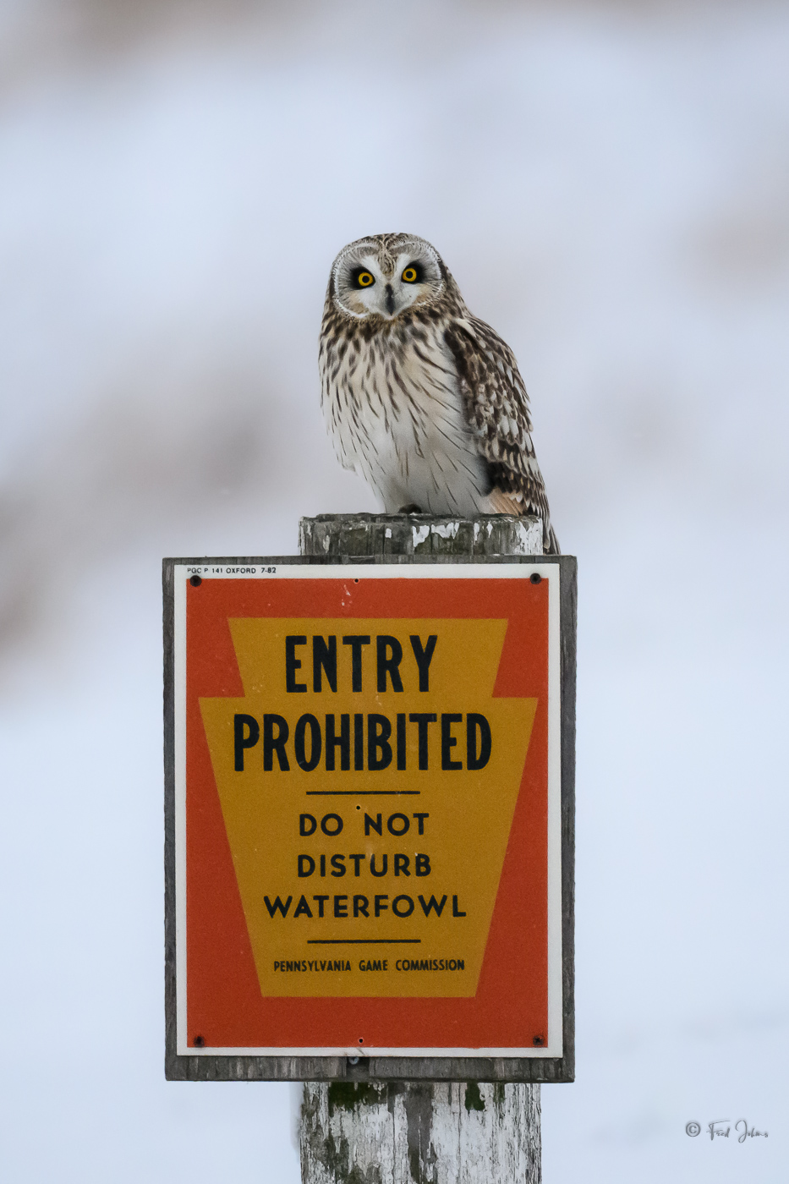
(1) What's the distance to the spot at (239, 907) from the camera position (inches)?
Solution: 41.9 inches
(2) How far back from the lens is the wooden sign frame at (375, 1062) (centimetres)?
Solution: 106.0 centimetres
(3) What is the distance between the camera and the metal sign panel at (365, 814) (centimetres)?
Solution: 106.2 centimetres
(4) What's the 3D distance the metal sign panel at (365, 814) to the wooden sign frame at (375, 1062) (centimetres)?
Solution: 17.1 centimetres
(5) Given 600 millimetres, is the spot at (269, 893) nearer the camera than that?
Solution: no
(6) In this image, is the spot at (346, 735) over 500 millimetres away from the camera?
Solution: yes
